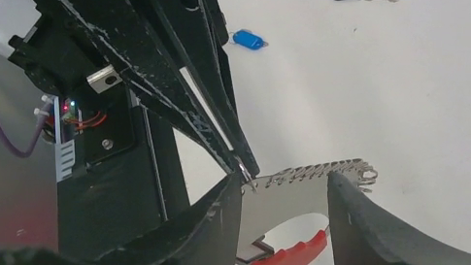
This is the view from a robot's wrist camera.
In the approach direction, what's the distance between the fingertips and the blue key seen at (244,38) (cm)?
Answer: Around 36.1 centimeters to go.
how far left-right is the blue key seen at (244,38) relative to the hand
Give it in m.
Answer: It comes to 0.059 meters to the left.
